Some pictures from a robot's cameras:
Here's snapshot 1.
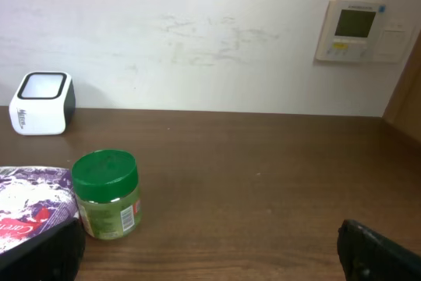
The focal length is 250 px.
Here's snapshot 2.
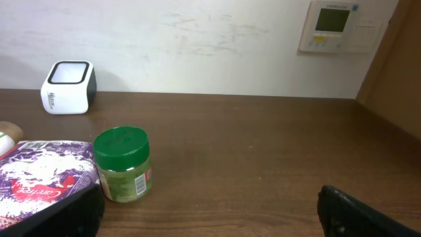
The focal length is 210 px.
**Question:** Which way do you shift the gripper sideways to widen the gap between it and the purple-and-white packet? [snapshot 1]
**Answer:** right

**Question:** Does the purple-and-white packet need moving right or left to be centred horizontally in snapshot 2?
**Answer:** right

